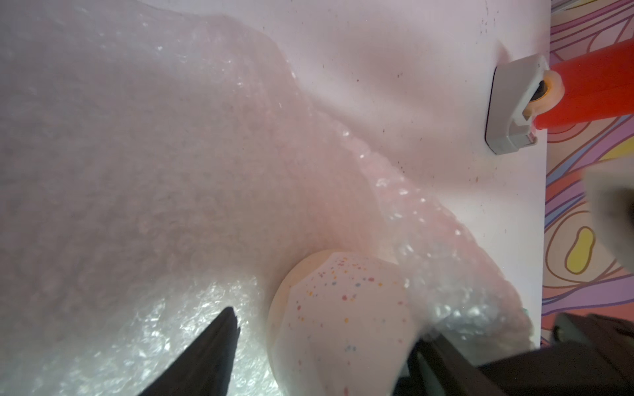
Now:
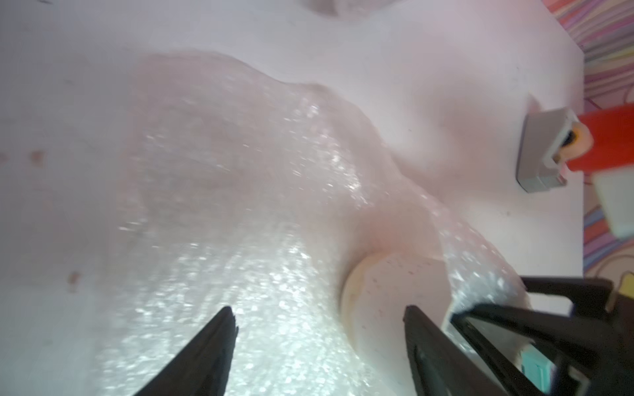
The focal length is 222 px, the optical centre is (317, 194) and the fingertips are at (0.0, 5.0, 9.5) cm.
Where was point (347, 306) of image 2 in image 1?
[269, 339]
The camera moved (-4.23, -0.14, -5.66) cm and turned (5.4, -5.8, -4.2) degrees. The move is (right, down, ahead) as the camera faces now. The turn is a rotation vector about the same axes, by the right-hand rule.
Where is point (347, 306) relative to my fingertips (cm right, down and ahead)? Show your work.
Same point in image 1: (269, 339)
Lens distortion: small
Corrected for the turn = (269, 339) rotated by (-5.4, 5.8, 4.2) degrees = (278, 364)
Shift in x = 278 - 347 = -69 px
Pixels from centre = 278 - 317 = -39 px
Depth = (focal length × move right - pixels from centre × move ahead) / shift = (222 × (-4.23) - (-39) × (-5.66)) / (-69) = (-939.06 - 220.74) / (-69) = -1159.8 / (-69) = 16.8 cm
Right of the camera ≈ 2.3 cm
Down from the camera ≈ 7.9 cm
Offset = (right, down, depth) - fingertips = (2.3, 7.9, 16.8) - (0.0, 5.0, 9.5) = (2.3, 2.9, 7.3) cm
Between the fingers? no
